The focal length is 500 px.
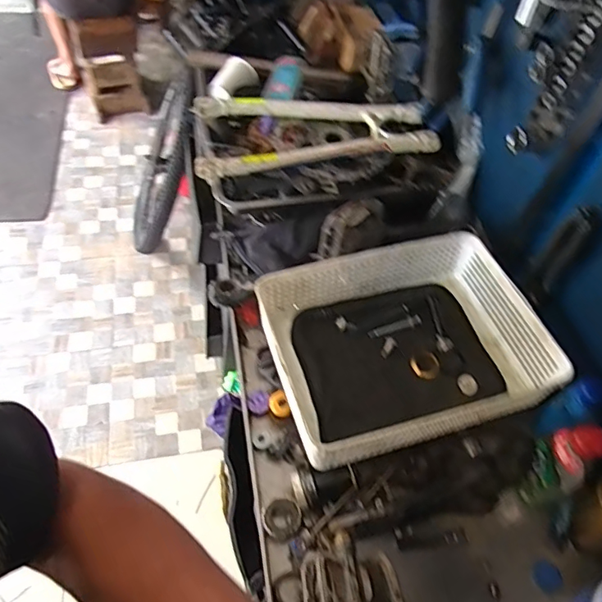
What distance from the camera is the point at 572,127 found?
615 millimetres

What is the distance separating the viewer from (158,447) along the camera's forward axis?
1480 mm

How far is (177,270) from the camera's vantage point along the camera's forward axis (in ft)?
6.029

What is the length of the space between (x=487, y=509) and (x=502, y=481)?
5.9cm

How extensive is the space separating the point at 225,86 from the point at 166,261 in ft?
3.110

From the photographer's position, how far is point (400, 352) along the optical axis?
674 millimetres

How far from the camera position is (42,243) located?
1.869m

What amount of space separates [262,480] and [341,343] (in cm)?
20.3

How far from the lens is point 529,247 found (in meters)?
0.704

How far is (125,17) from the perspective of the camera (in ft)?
6.597

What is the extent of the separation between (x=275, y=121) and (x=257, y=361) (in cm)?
40.9

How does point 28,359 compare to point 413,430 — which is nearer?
point 413,430

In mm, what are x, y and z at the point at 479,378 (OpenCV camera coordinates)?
(233, 101, 656)

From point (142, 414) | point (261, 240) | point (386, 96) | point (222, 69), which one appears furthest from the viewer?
point (142, 414)

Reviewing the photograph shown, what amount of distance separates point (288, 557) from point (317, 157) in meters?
0.548

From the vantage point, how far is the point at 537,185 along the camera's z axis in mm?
676

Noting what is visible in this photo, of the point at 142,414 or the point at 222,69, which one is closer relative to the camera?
the point at 222,69

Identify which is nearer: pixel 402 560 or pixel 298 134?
pixel 402 560

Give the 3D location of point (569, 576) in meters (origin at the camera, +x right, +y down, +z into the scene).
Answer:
(0.311, 0.319, 0.581)

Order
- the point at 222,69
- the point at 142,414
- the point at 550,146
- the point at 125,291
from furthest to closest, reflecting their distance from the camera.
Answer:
the point at 125,291, the point at 142,414, the point at 222,69, the point at 550,146

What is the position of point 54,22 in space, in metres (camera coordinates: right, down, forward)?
(-1.056, -1.193, 2.151)

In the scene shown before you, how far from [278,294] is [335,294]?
8.9 cm

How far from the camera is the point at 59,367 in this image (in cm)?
159.6
